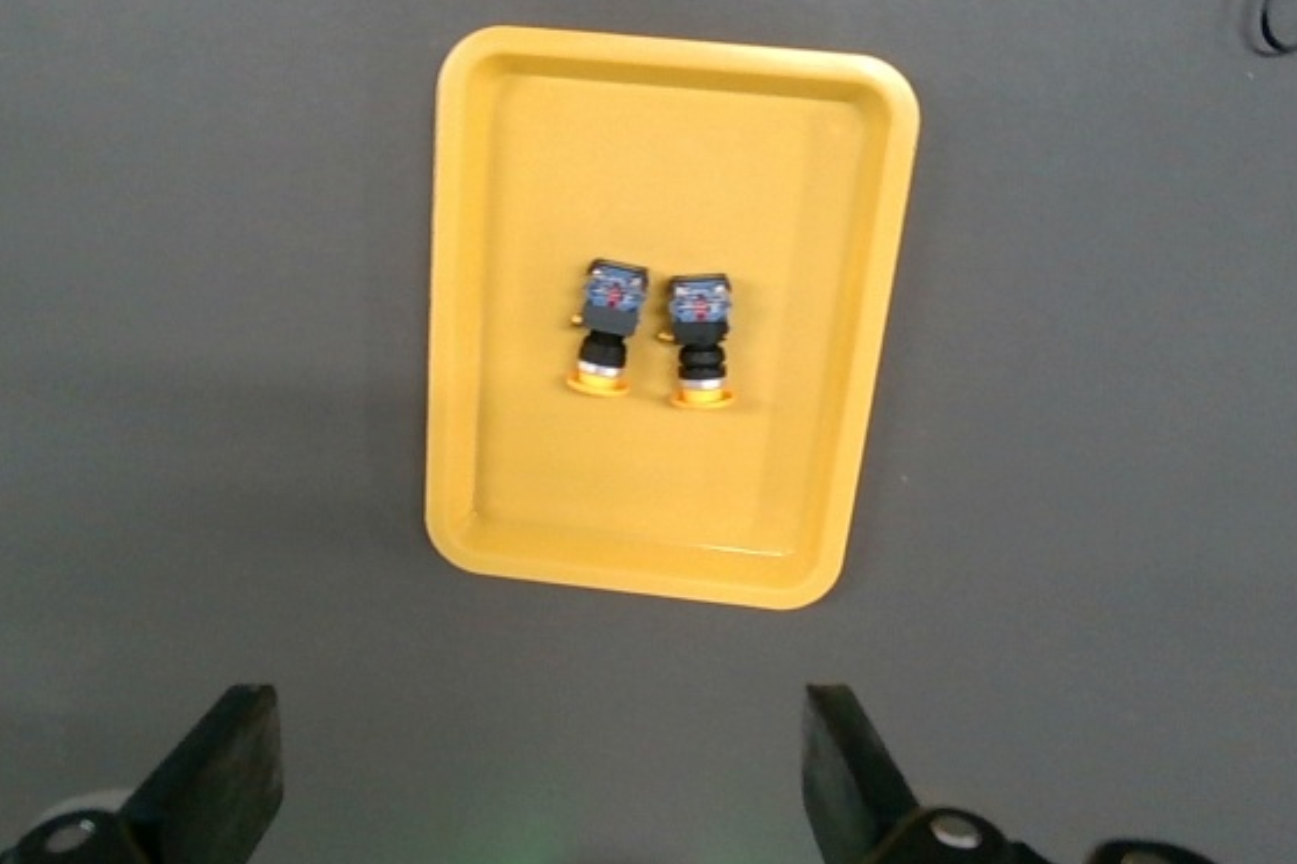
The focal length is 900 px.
How wide must the gripper open to fit around the tray? -> About 0.268 metres
Looking at this photo, what's the depth of the tray? -> About 0.562 metres
